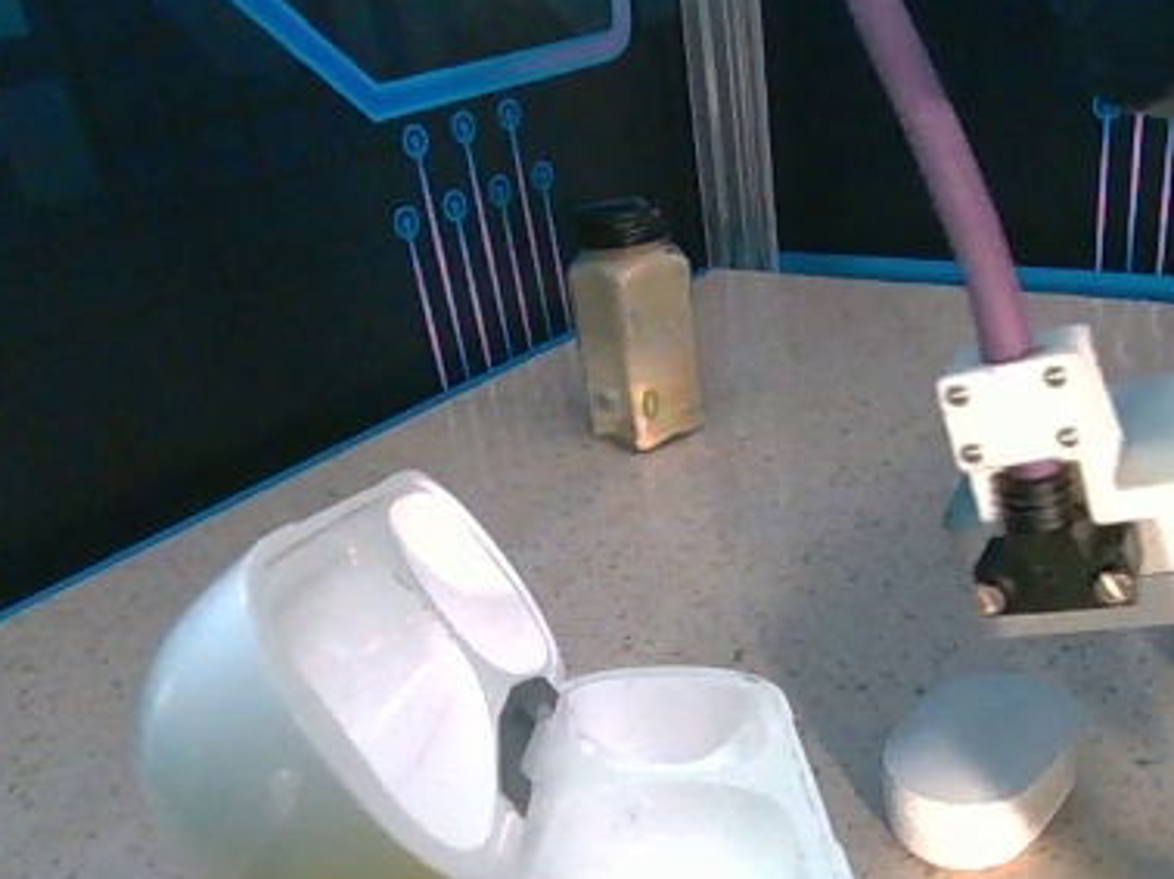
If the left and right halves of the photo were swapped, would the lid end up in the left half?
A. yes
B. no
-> B. no
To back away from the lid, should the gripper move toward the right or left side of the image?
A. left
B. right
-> B. right
